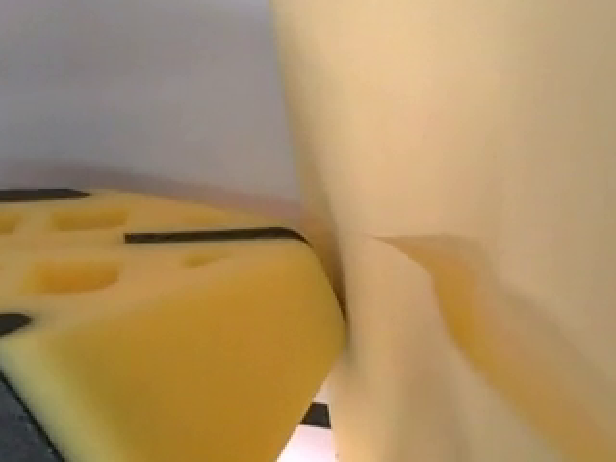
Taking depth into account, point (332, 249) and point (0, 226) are 4.4 cm apart.
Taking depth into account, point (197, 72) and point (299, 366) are 4.6 cm apart.
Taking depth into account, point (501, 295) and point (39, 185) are 8.7 cm apart.
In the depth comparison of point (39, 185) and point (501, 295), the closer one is point (501, 295).
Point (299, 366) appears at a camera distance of 9.2 cm.
